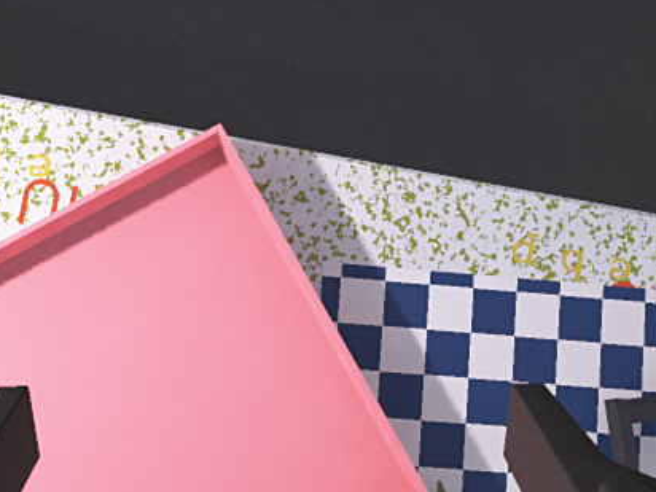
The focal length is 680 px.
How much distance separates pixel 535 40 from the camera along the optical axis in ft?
3.668

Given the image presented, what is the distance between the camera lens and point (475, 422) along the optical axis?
0.859 ft

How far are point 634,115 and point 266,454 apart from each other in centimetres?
105.8

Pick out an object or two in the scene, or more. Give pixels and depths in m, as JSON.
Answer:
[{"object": "tray", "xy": [134, 406], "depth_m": 0.242}]

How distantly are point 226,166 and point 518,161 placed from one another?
913mm

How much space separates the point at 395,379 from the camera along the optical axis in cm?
25.9

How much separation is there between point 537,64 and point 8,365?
103.8 cm

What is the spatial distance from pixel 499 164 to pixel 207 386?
919 mm

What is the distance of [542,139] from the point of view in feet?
3.628

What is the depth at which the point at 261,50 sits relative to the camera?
105.4 centimetres

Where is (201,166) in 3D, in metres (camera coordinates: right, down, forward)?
(-0.047, -0.030, 0.252)

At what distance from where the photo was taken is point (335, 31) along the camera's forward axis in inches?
42.25

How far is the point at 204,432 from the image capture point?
0.802 ft

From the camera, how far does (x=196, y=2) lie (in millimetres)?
1046

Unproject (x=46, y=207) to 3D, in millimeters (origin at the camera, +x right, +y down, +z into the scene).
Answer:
(-104, -14, 246)
